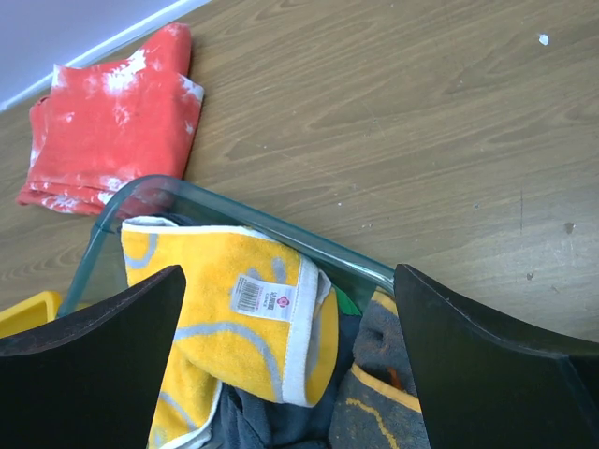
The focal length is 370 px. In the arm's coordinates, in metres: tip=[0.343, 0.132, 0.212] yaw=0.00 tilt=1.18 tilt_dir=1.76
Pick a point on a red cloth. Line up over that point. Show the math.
Red cloth: at (113, 123)
Spot straight below the gripper: (374, 296)
Offset right in the image: about -0.338 m
Offset up in the image: about 0.242 m
Image right, in the arm's axes = (cos(yaw), sin(yaw)) = (cos(0.00), sin(0.00)) = (1.000, 0.000)
Image up, in the arm's axes = (-sin(yaw), cos(yaw)) = (0.000, 1.000)
Move = offset right * image right + offset up * image up = -0.338 * (1.000, 0.000) + 0.242 * (0.000, 1.000) = (-0.338, 0.242) m
Goal = tip + move = (0.343, 0.132) + (-0.338, 0.242) = (0.005, 0.374) m
Distance to move = sqrt((-0.338)^2 + 0.242^2) = 0.416 m
Lined up already (within 0.02 m)? 0.416 >= 0.02, so no
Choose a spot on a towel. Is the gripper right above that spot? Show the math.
Towel: at (258, 325)
Spot straight below the gripper: (374, 296)
Offset right in the image: about -0.080 m
Offset up in the image: about -0.018 m
Image right, in the arm's axes = (cos(yaw), sin(yaw)) = (cos(0.00), sin(0.00)) = (1.000, 0.000)
Image up, in the arm's axes = (-sin(yaw), cos(yaw)) = (0.000, 1.000)
Move = offset right * image right + offset up * image up = -0.080 * (1.000, 0.000) + (-0.018) * (0.000, 1.000) = (-0.080, -0.018) m
Goal = tip + move = (0.343, 0.132) + (-0.080, -0.018) = (0.263, 0.114) m
Distance to move = sqrt((-0.080)^2 + (-0.018)^2) = 0.082 m
Lined up (within 0.02 m)? 0.082 >= 0.02, so no
